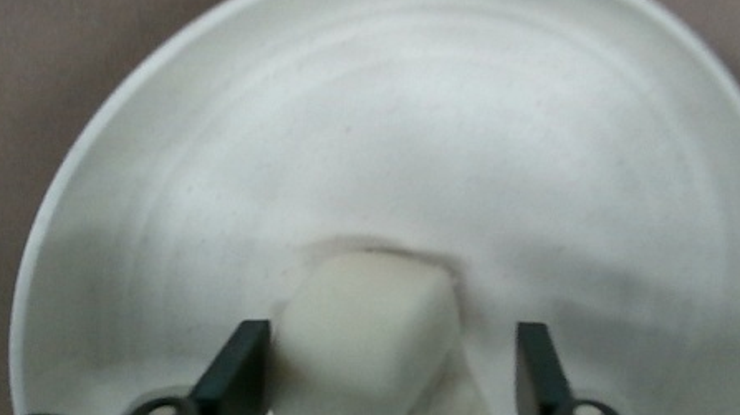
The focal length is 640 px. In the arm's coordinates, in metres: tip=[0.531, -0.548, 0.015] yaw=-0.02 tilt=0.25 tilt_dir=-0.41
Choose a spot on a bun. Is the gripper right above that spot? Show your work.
Bun: pixel (371, 366)
Going straight down, the gripper lands at: (392, 376)
Gap right in the picture ≈ -0.007 m
Gap up in the picture ≈ 0.016 m
Picture right, in the arm's axes = (cos(yaw), sin(yaw)) = (cos(-0.02), sin(-0.02)) = (1.000, -0.020)
Picture up, in the arm's axes = (-sin(yaw), cos(yaw)) = (0.020, 1.000)
Move = gap right · picture right + gap up · picture up = -0.007 · (1.000, -0.020) + 0.016 · (0.020, 1.000) = (-0.007, 0.016) m
New position = tip + move = (0.531, -0.548) + (-0.007, 0.016) = (0.524, -0.532) m
Length of the move = √((-0.007)² + 0.016²) = 0.017 m
Lined up (within 0.02 m)? 0.017 < 0.02, so yes
